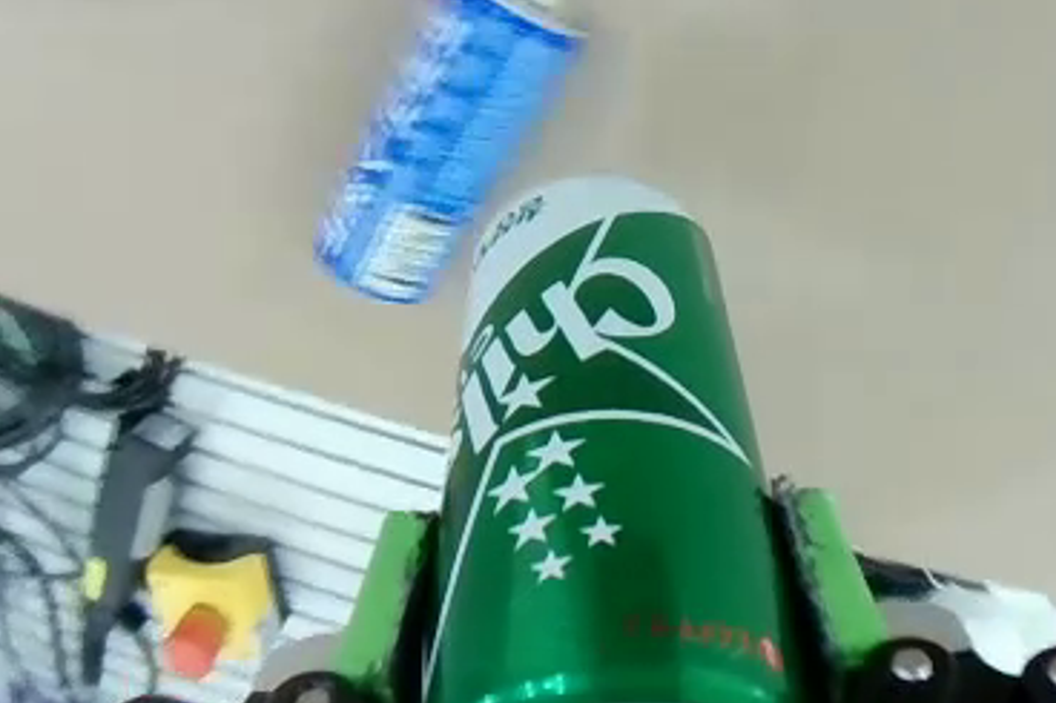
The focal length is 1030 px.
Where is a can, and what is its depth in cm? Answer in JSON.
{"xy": [497, 44], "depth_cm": 35.5}
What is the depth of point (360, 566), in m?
0.692
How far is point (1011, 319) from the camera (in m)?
0.439
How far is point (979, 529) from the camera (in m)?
0.486
